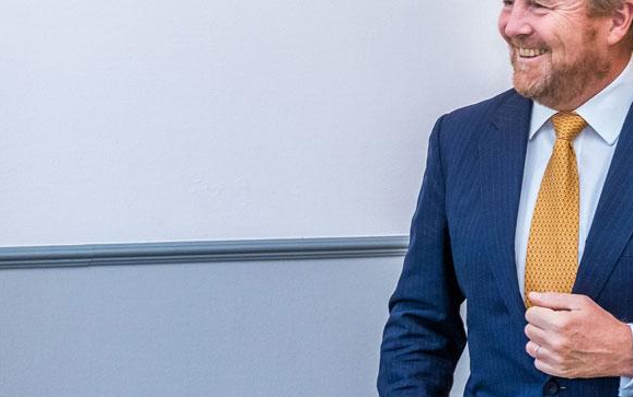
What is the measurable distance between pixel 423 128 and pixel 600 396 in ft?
4.14

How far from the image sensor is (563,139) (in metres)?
2.12

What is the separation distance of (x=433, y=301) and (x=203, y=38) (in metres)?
1.04

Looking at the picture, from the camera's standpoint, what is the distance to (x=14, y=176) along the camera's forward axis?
2984 mm

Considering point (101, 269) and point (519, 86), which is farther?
point (101, 269)

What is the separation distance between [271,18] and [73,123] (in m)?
0.45

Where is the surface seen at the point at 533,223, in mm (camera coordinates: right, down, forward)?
(298, 34, 2100)

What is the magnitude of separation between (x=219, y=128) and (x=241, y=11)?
0.78 ft

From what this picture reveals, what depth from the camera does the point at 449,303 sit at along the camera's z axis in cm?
224

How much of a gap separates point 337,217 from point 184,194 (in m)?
0.32

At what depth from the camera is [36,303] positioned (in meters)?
2.99

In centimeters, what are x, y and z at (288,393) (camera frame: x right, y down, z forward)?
(-6, 40, 315)

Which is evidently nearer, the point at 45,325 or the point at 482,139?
the point at 482,139

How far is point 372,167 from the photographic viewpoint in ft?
10.4

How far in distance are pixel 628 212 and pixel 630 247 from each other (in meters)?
0.05

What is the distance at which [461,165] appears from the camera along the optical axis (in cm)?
221

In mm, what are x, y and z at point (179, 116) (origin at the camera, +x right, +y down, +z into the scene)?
(-272, -163, 3056)

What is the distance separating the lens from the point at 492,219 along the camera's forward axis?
2118 mm

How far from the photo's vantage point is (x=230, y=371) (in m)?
3.12

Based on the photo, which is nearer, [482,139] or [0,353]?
[482,139]

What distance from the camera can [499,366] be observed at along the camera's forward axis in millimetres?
2105
